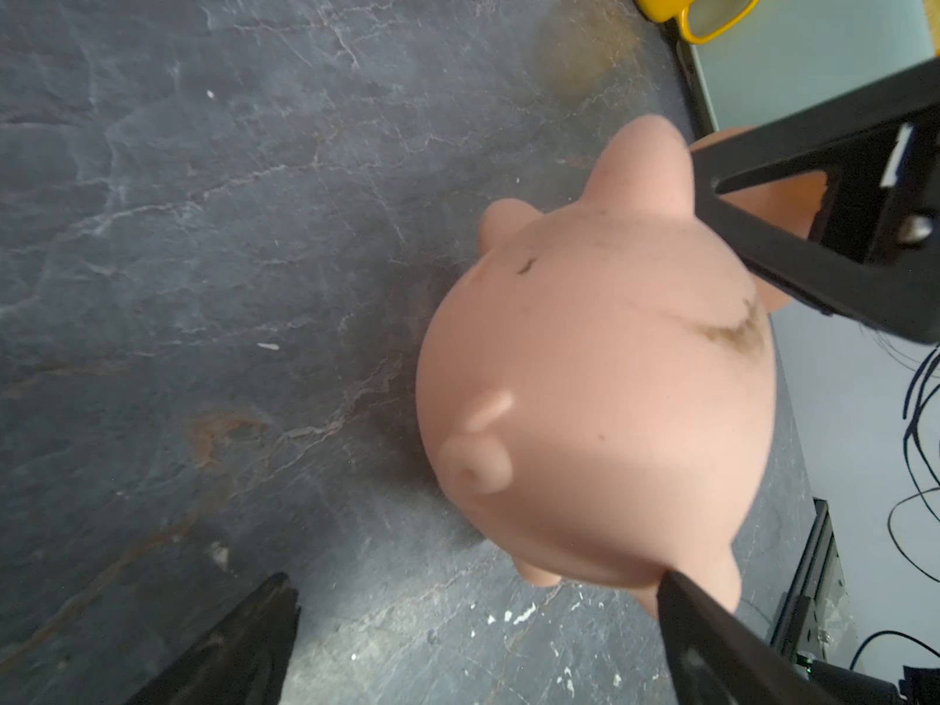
1. How much do the fingers need to go left or right to get in line with the peach-tan piggy bank at (597,373)? In millimeters, please.
It comes to 25 millimetres to the right.
2. how far ahead of the gripper tips is the peach-tan piggy bank at (597,373) along its axis
In millimeters, please.
The peach-tan piggy bank at (597,373): 8 millimetres.
3. Does pointing the jaws straight at the peach-tan piggy bank at (597,373) require an upward or a downward shift in the gripper camera image?
Up, toward the peach-tan piggy bank at (597,373).
